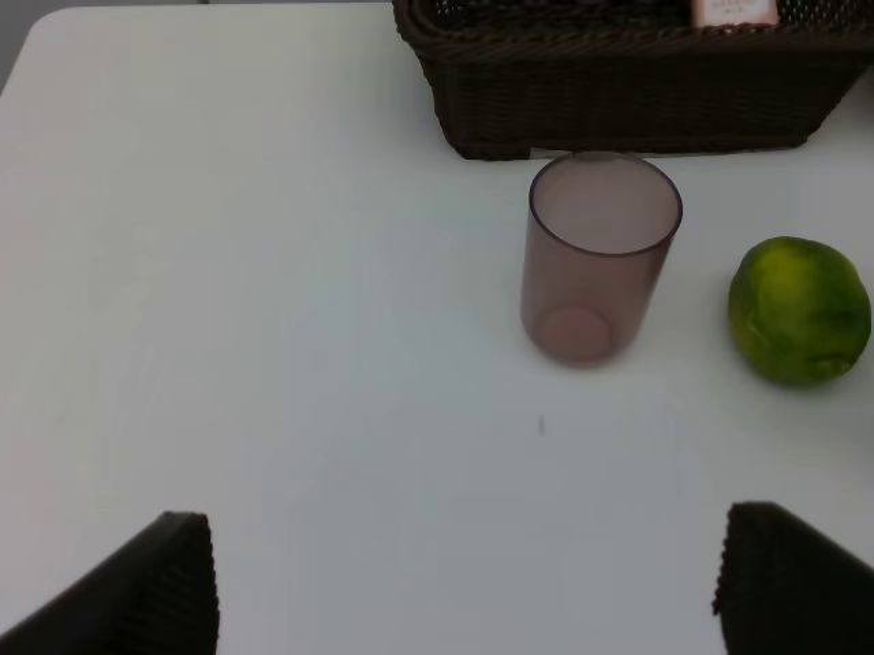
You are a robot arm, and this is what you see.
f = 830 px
> After a quarter turn counterclockwise, is the mauve cup at [605, 214] above or below the green fruit at [799, 306]?
below
> If this image were rotated a full 360 degrees, on which side of the mauve cup at [605, 214] would the green fruit at [799, 306] be, left or right?
right
